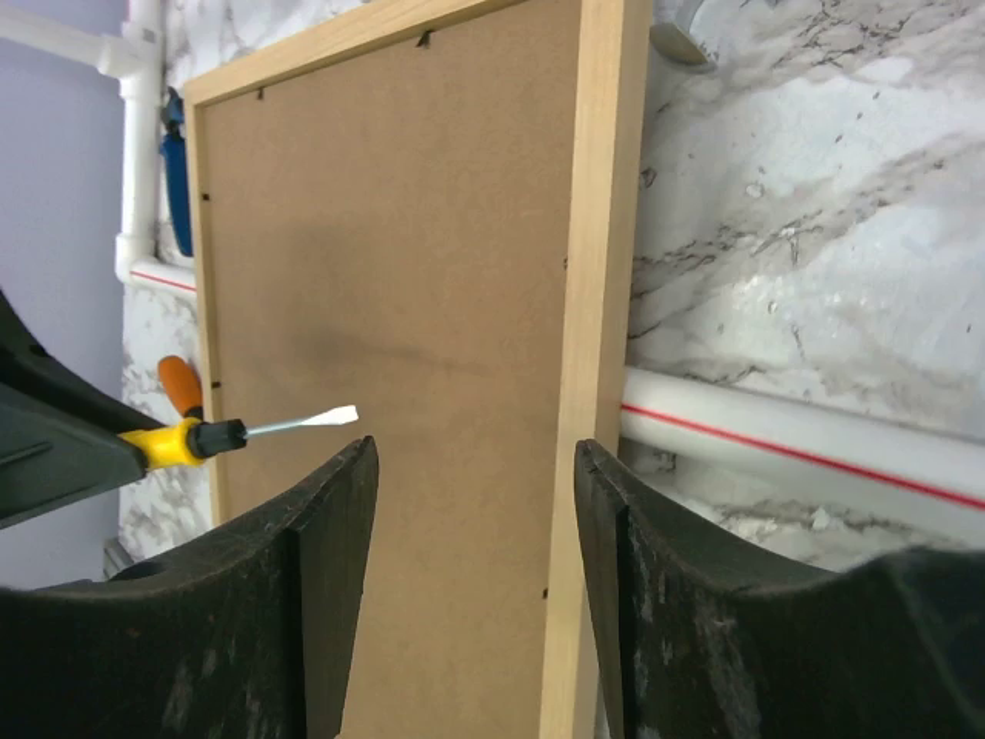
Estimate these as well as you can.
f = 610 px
- the yellow screwdriver near (190, 442) L/R: left
